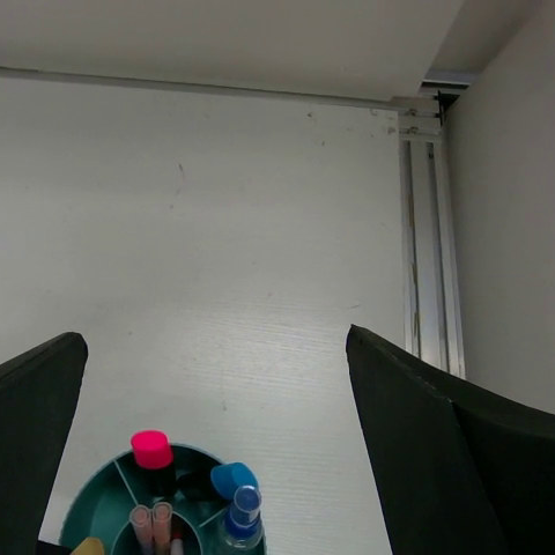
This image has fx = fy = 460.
The cup at (90, 509) has a depth from the camera of 36.2 cm.
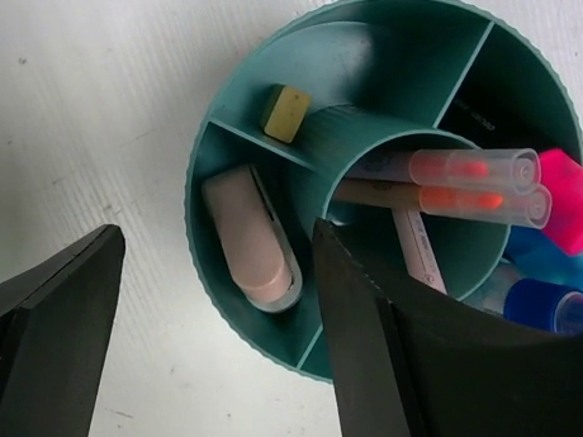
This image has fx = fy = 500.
The tan eraser cube has a depth from the camera of 20.2 cm.
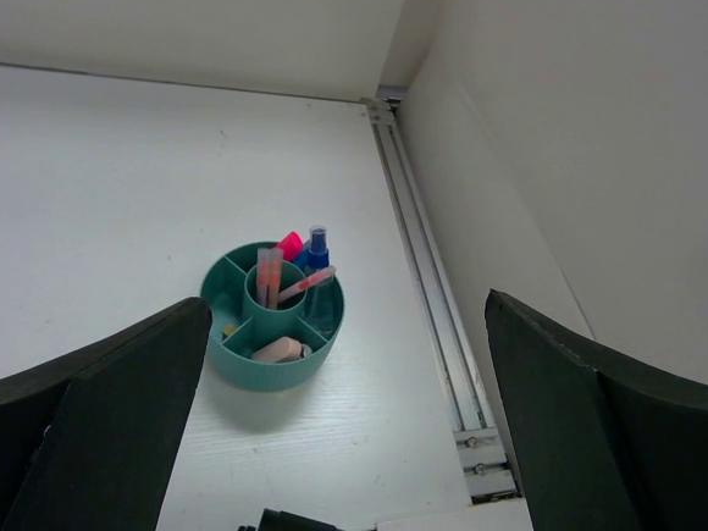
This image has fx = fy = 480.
The pinkish stapler has a depth from the camera of 46.9 cm.
